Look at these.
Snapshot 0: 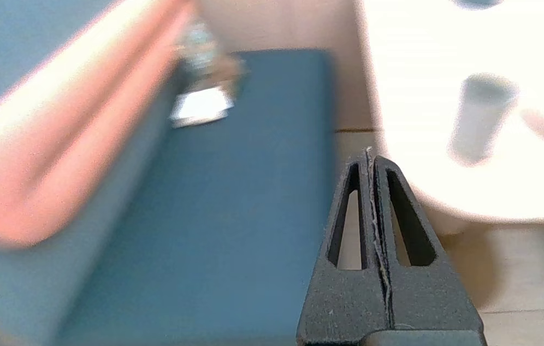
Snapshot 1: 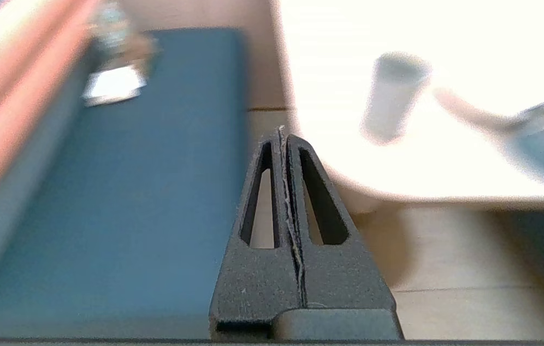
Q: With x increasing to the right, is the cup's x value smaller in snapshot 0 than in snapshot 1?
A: No.
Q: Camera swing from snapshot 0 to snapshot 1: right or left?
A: Right.
